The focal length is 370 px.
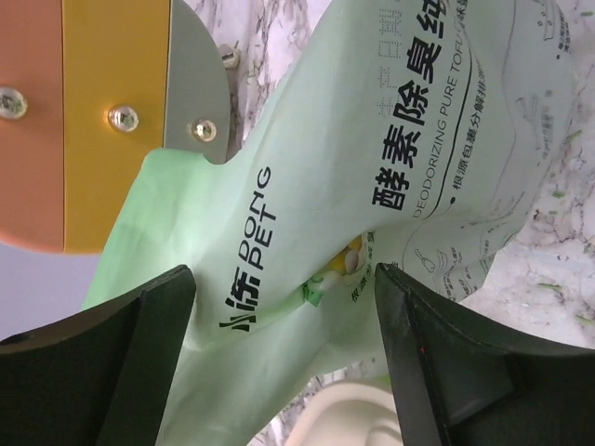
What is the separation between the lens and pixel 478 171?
13.7 centimetres

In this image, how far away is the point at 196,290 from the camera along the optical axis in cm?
13.1

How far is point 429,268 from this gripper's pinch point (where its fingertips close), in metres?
0.064

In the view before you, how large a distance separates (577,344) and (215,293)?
24.7 cm

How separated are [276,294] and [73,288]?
52.2 cm

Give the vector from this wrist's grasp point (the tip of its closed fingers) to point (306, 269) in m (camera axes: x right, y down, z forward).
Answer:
(0.009, -0.005, -0.034)

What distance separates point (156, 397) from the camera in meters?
0.111

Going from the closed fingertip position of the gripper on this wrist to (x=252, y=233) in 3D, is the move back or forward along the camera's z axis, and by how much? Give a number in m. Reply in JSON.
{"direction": "back", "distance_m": 0.035}

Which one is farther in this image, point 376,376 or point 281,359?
point 376,376

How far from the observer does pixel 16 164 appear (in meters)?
0.244

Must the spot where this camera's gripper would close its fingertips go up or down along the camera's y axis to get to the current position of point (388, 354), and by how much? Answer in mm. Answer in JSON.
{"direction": "down", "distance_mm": 28}

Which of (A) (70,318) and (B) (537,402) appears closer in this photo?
(B) (537,402)

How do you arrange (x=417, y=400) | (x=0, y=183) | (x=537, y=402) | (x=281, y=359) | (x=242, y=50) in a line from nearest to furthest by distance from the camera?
(x=537, y=402)
(x=417, y=400)
(x=281, y=359)
(x=0, y=183)
(x=242, y=50)

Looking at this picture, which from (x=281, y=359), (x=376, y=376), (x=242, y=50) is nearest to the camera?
(x=281, y=359)

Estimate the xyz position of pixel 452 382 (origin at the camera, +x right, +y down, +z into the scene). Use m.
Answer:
(0.033, 0.033, 0.078)

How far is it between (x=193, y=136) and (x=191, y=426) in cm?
27.0

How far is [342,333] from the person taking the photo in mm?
132

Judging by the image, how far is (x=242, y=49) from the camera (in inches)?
15.09

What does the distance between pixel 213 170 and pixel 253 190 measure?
0.100ft

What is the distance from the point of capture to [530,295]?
0.823 ft

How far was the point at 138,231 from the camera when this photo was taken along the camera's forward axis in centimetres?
14.1

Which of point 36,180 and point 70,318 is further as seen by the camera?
point 36,180

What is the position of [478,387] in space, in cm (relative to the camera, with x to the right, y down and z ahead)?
(3.3, 3.0, 6.7)

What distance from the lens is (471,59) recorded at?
0.124 m

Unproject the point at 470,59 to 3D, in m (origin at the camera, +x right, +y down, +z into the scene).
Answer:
(0.058, -0.058, 0.123)

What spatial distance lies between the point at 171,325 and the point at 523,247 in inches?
9.28

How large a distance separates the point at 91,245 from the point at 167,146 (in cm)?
10.6
